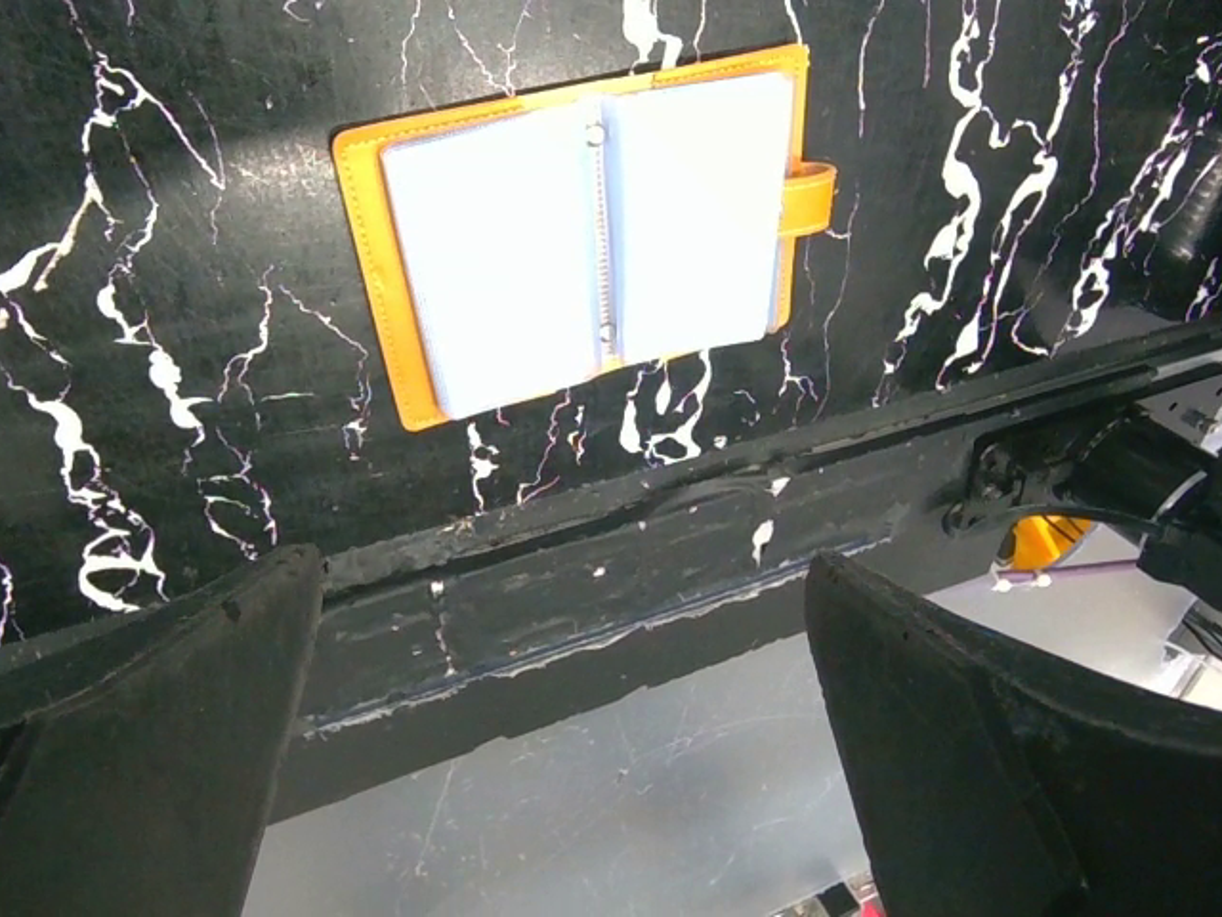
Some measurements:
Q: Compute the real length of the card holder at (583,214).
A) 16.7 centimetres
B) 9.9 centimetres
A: A) 16.7 centimetres
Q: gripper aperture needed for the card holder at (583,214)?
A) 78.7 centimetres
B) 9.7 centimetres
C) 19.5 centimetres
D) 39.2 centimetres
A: B) 9.7 centimetres
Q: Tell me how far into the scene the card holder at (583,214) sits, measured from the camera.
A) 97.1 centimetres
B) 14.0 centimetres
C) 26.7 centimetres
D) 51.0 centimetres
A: C) 26.7 centimetres
